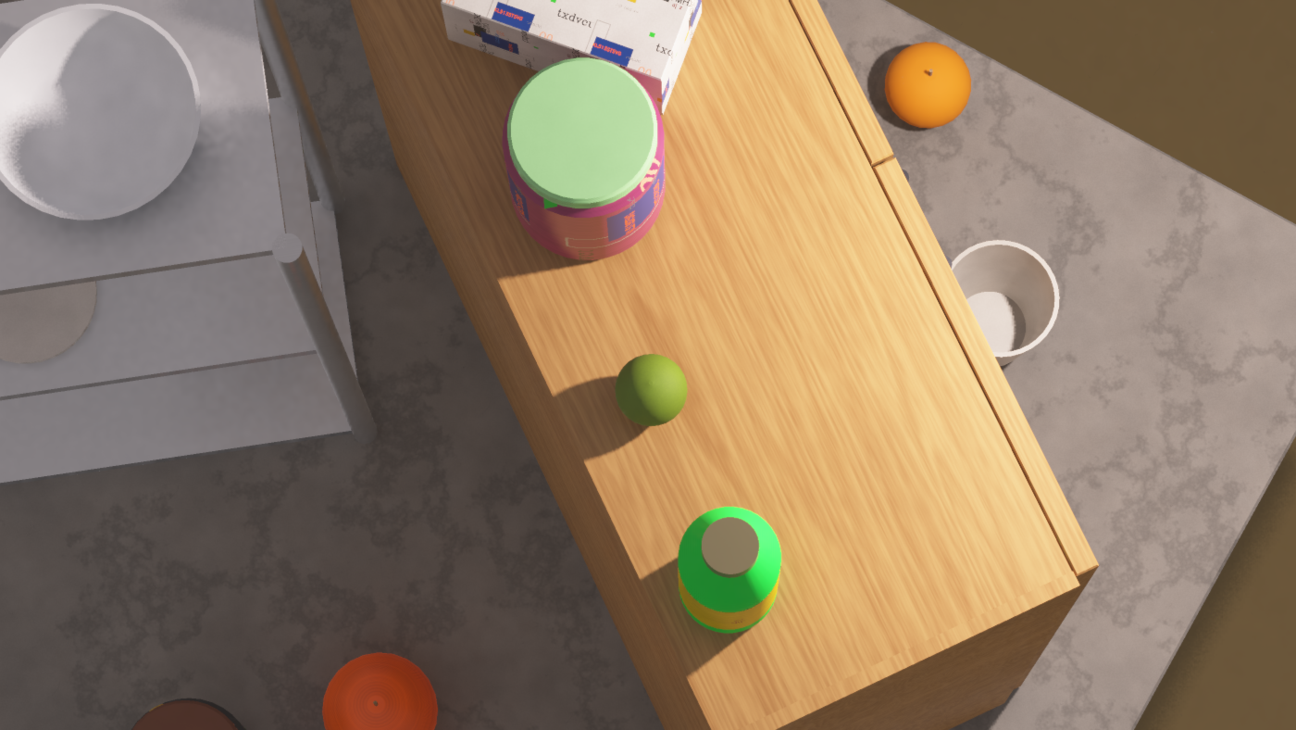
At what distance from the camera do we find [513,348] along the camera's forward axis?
2485mm

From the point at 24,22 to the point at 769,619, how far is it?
0.54 metres

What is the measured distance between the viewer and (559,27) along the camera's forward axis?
2263mm

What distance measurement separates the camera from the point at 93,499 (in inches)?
112.33

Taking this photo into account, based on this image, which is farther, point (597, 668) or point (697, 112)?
point (597, 668)

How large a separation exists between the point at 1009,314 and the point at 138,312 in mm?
635

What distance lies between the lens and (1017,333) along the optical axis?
2865 millimetres

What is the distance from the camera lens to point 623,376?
226.9 centimetres

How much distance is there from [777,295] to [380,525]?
2.015 ft

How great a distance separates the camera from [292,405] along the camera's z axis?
285.3cm

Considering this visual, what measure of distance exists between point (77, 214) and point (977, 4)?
1.75 m

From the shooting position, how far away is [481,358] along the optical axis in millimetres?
2870

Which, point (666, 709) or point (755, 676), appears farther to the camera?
point (666, 709)

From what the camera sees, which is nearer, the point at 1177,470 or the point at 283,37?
the point at 283,37

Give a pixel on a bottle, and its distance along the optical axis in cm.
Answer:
(729, 569), 214.0 cm

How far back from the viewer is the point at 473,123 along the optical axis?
7.646ft

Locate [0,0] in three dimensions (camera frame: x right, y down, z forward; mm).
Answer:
(-457, -257, 2924)

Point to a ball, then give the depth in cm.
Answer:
[651,390], 225.9 cm

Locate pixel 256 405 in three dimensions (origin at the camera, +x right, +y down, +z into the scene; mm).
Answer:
(-269, 28, 2854)
